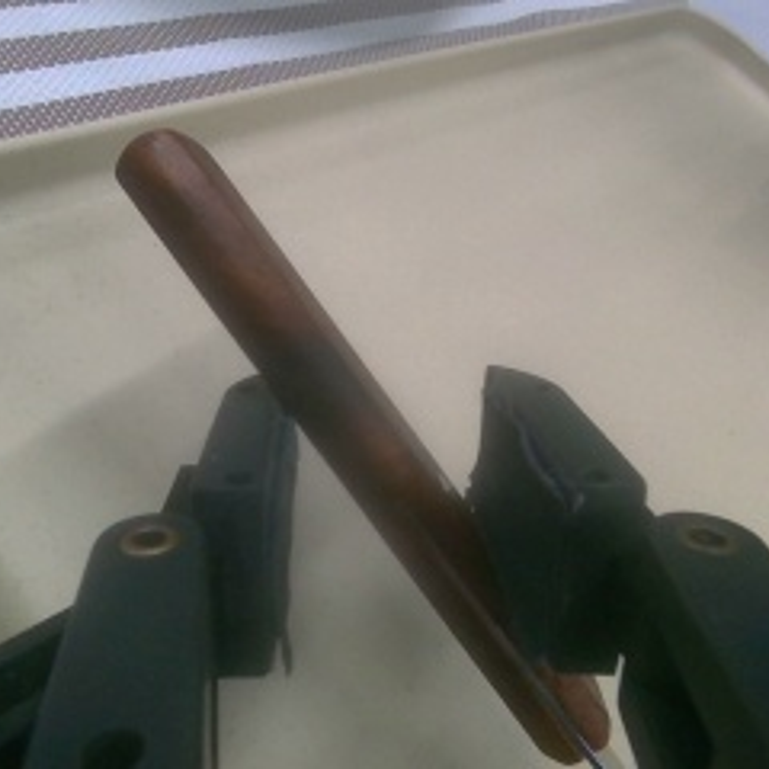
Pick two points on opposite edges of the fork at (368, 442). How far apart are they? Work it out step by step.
Real size: about 1.1 cm
Edge pixels: (332, 469), (402, 418)
Apparent size = sqrt((402 - 332)^2 + (469 - 418)^2) = 87 px
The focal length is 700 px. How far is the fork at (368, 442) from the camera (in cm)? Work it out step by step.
Depth = focal length * real size / apparent size = 700 * 1.1 / 87 = 8.9 cm
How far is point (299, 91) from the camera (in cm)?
17.6
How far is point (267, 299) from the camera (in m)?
0.080
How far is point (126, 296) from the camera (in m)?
0.136
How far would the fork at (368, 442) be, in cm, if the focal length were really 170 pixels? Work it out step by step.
Depth = focal length * real size / apparent size = 170 * 1.1 / 87 = 2.1 cm
